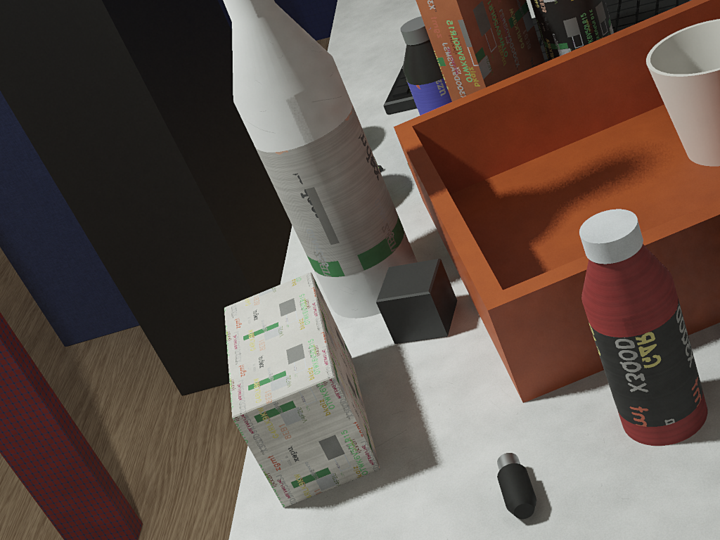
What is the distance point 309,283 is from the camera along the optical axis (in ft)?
2.405

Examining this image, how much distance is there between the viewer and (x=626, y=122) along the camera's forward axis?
0.913 m

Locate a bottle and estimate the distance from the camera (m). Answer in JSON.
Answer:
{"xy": [640, 332], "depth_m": 0.564}

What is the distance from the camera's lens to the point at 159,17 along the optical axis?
2.286 meters

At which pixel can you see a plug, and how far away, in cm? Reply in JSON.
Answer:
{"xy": [515, 486], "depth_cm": 59.7}

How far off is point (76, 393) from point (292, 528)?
2183 mm

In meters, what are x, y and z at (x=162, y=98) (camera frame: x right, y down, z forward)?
(-0.396, -0.345, 2.176)

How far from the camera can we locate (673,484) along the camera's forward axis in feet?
1.906

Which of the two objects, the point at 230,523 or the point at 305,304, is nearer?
the point at 305,304

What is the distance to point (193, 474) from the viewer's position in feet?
7.504

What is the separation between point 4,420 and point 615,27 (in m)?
1.419

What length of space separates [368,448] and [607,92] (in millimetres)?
402

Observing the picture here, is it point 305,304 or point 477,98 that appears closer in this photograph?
point 305,304

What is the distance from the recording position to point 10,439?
2.038m

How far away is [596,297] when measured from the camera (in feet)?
1.858

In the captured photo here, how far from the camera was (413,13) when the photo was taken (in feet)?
4.374

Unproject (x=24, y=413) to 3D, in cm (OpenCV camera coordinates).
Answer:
(-61.9, 26.5, 200.0)

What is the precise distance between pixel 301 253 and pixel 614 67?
1.002ft
